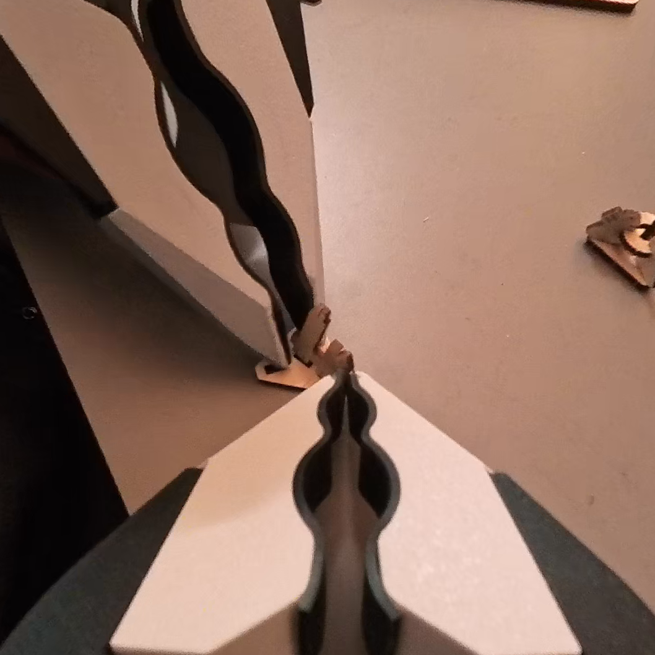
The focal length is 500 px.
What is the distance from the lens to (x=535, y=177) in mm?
208

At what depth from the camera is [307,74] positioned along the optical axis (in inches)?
6.02

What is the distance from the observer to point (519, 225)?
0.20 m

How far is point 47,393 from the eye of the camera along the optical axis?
0.19 metres

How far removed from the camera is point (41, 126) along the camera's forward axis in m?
0.12

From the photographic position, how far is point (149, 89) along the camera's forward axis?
0.420ft

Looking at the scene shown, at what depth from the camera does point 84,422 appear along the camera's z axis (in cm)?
18.5

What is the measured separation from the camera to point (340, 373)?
13.1cm
